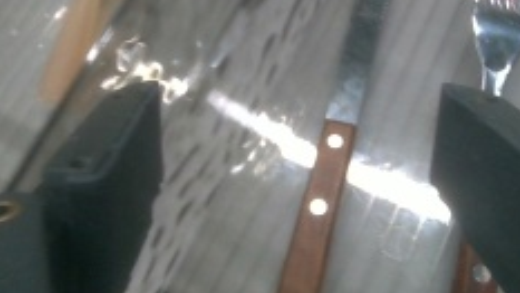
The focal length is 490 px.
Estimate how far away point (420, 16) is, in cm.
22.9
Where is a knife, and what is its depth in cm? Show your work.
Location: (333, 184)
Opposite edges: (320, 138), (354, 147)
Span in pixels = √((354 - 320)² + (147 - 138)²) = 35 px
Actual span ≈ 1.5 cm
Depth = focal length · actual span / span in pixels = 490 · 1.5 / 35 = 21.0 cm
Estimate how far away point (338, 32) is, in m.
0.233
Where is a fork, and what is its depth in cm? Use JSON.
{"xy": [496, 25], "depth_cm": 21.5}
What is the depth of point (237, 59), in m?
0.172
